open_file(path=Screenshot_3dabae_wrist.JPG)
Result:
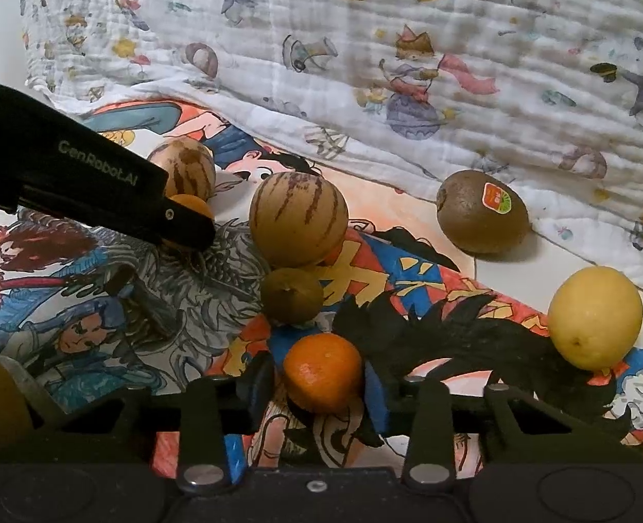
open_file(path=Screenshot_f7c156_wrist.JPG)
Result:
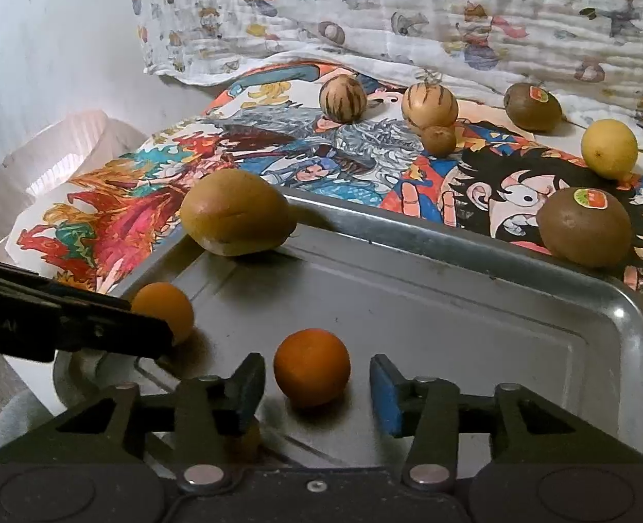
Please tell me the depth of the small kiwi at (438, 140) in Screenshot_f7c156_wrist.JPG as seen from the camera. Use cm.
The distance from the camera to the small kiwi at (438, 140) in Screenshot_f7c156_wrist.JPG comes out to 29.8 cm.
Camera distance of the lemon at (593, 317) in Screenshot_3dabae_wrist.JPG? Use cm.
From where the picture was taken, the lemon at (593, 317) in Screenshot_3dabae_wrist.JPG is about 15.4 cm away.
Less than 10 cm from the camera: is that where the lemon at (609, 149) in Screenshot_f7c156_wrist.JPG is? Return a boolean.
False
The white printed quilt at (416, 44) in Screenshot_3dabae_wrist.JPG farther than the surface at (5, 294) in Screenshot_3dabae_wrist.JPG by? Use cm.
Behind the surface at (5, 294) in Screenshot_3dabae_wrist.JPG, at a greater camera distance, sits the white printed quilt at (416, 44) in Screenshot_3dabae_wrist.JPG, by 4.9 cm.
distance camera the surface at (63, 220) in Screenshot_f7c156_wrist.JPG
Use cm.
From the lens, the surface at (63, 220) in Screenshot_f7c156_wrist.JPG is about 25.8 cm away.
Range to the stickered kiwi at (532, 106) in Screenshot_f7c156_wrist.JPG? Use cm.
Along the camera's viewing axis, the stickered kiwi at (532, 106) in Screenshot_f7c156_wrist.JPG is 32.0 cm out.
